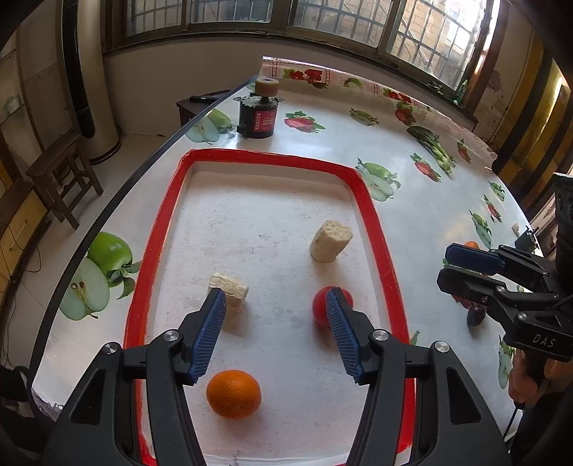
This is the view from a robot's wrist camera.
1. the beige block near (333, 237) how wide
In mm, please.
27 millimetres
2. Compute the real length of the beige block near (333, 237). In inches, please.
around 1.6 inches
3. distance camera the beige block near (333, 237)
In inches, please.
The beige block near (333, 237) sits about 6.9 inches away.
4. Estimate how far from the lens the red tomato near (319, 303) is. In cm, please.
Approximately 15.6 centimetres.
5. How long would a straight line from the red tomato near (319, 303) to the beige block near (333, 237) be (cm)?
Somewhere around 5.4 centimetres.
